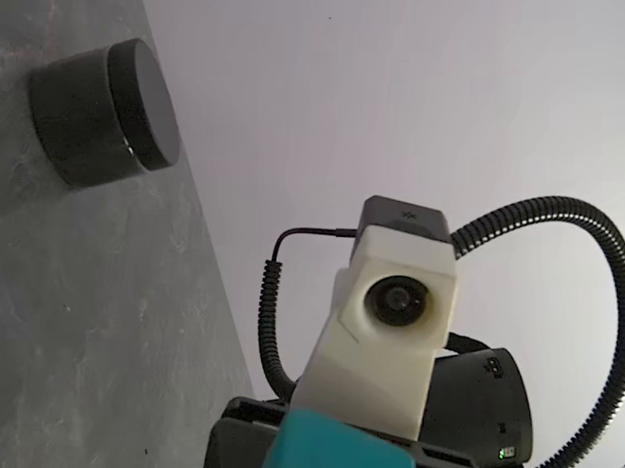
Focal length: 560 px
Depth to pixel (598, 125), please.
67.1 cm from the camera.
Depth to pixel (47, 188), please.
29.0 cm from the camera.
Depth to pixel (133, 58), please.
29.0 cm from the camera.
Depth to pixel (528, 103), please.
66.2 cm from the camera.
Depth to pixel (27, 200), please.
26.7 cm from the camera.
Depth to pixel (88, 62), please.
28.9 cm from the camera.
